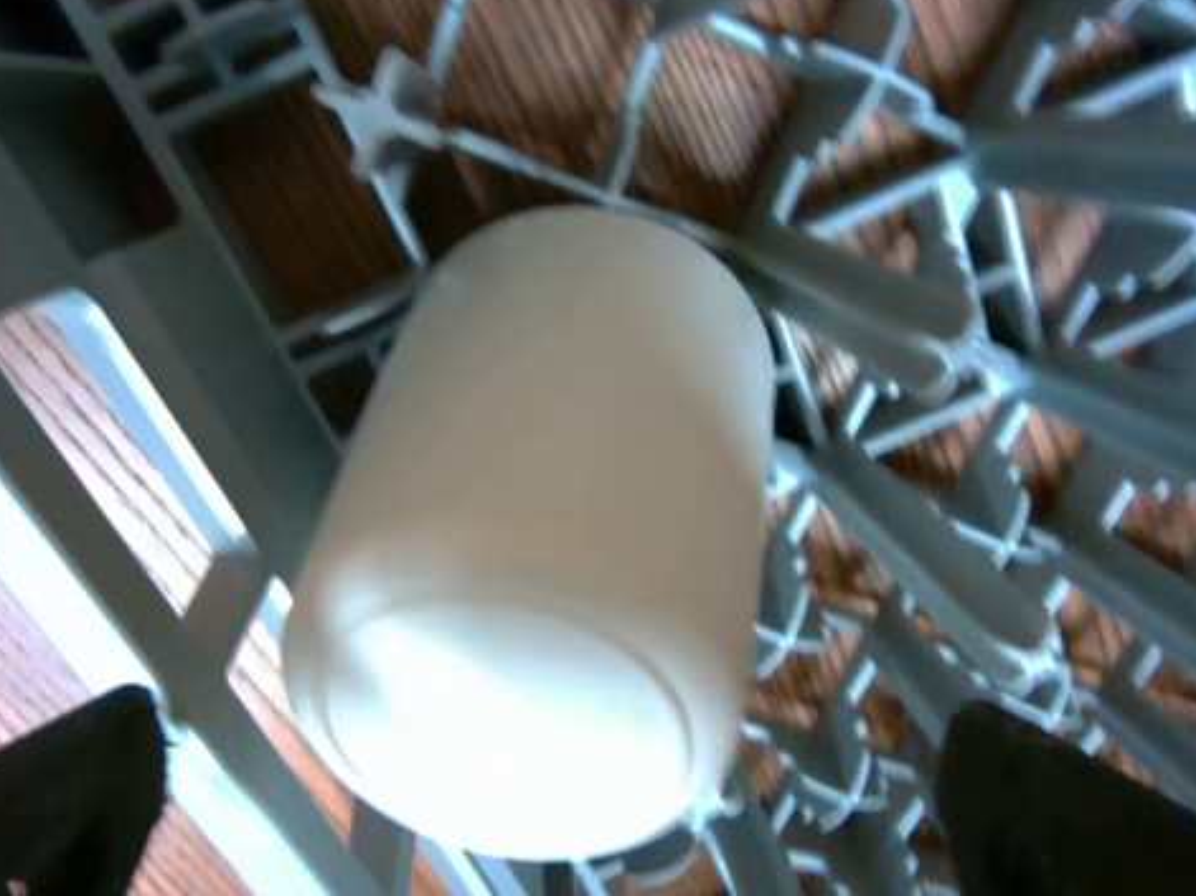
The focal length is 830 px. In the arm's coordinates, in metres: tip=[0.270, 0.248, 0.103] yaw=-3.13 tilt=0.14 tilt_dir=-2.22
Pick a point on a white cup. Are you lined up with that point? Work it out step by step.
White cup: pixel (542, 529)
Spot straight below the gripper: (548, 733)
Offset right in the picture ≈ -0.001 m
Offset up in the picture ≈ 0.024 m
Picture right, in the arm's axes = (cos(yaw), sin(yaw)) = (cos(-3.13), sin(-3.13)) = (-1.000, -0.012)
Picture up, in the arm's axes = (-sin(yaw), cos(yaw)) = (0.012, -1.000)
Move = offset right × picture right + offset up × picture up = -0.001 × (-1.000, -0.012) + 0.024 × (0.012, -1.000) = (0.001, -0.024) m
New position = tip + move = (0.270, 0.248) + (0.001, -0.024) = (0.271, 0.224) m
Distance to move = √(0.001² + (-0.024)²) = 0.024 m
Lined up (within 0.02 m)? 0.024 ≥ 0.02, so no
